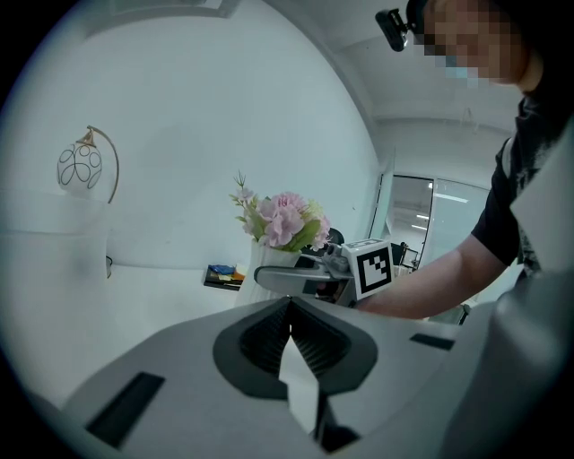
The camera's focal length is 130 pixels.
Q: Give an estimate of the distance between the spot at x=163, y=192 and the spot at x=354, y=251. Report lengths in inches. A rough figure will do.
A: 23in
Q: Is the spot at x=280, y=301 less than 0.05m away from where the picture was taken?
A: nope
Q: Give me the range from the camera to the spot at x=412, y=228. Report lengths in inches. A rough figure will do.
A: 113in
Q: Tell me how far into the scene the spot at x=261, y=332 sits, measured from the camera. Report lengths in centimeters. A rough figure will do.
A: 6cm
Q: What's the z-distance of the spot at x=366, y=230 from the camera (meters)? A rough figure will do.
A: 2.06m
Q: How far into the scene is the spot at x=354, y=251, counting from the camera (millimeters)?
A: 163mm
